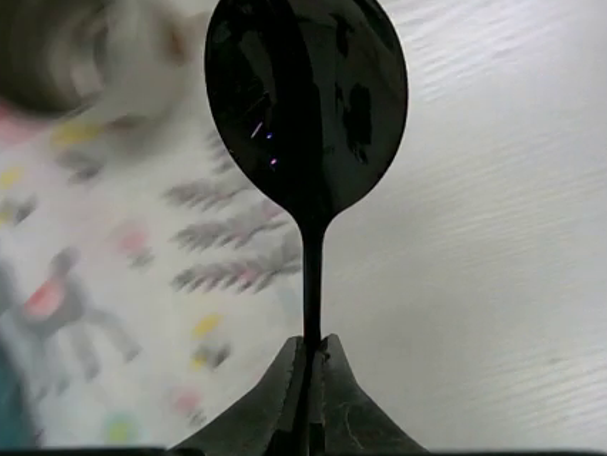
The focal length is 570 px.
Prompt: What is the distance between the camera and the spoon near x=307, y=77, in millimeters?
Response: I'd say 119 millimeters.

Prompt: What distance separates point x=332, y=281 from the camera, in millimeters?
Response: 300 millimeters.

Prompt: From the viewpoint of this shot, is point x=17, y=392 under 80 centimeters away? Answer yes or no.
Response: Yes

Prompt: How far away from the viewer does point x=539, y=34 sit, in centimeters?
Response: 27.1 centimeters from the camera.

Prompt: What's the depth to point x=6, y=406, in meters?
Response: That's 0.327 meters.

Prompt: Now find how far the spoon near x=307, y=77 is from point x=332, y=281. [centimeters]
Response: Somewhere around 19.1 centimeters.

